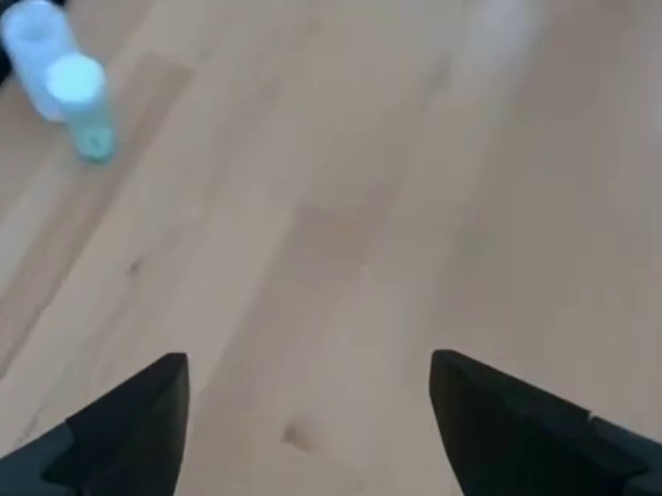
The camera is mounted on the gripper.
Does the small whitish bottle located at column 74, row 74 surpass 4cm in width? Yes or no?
no
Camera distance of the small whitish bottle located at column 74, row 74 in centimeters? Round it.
24cm
